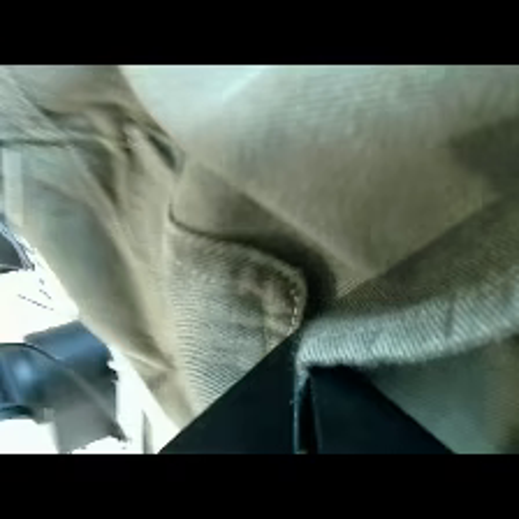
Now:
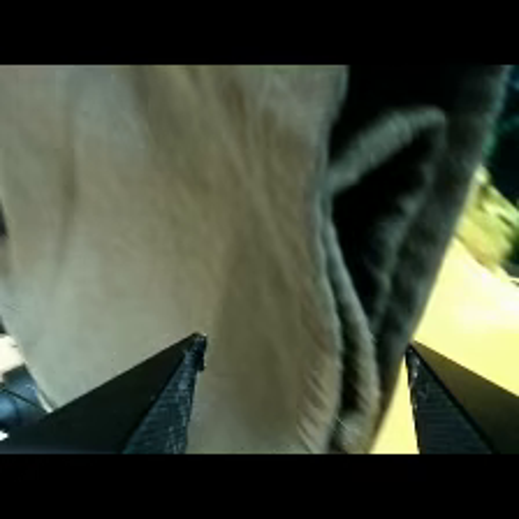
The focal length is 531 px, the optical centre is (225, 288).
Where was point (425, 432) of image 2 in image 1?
on the gripper
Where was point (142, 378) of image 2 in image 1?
on the gripper
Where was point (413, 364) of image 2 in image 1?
on the gripper
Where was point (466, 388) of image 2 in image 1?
on the gripper
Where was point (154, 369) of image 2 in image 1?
on the gripper
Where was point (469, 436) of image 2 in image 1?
on the gripper
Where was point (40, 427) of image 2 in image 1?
on the gripper
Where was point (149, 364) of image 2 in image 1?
on the gripper
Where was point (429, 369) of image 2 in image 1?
on the gripper
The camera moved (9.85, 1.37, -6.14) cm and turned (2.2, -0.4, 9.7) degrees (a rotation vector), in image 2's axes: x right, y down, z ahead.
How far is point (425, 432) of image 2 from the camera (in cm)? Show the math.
In image 1: it moves with the camera, so can't triangulate
Depth by eye ≈ 14.2 cm
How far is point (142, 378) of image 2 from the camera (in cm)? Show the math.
In image 1: it moves with the camera, so can't triangulate
Depth by eye ≈ 12.8 cm
